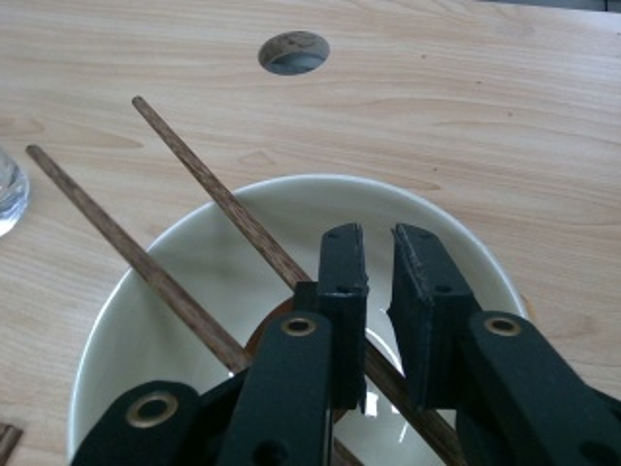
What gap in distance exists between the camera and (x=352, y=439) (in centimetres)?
15.1

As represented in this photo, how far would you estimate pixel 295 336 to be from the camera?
0.068 m

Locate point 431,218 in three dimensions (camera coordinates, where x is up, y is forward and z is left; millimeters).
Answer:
(5, 130, -38)

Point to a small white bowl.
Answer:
[191, 282]

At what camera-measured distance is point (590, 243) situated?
18.9cm

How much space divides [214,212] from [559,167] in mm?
182

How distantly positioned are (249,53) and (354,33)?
0.247 feet

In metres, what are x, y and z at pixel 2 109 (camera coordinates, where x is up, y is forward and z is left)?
(0.082, 0.294, 0.204)

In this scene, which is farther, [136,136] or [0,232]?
[136,136]

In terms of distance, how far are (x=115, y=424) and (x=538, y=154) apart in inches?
9.17

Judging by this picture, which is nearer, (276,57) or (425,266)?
(425,266)

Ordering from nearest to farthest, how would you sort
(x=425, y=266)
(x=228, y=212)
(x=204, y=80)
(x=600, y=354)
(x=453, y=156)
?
(x=425, y=266), (x=228, y=212), (x=600, y=354), (x=453, y=156), (x=204, y=80)

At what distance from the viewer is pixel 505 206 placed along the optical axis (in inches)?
8.11

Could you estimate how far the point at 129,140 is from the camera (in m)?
0.263

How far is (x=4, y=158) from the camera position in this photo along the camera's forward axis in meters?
0.232

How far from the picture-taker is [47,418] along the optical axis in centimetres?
17.9

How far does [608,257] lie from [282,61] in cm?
23.5

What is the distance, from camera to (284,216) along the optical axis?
5.81 inches
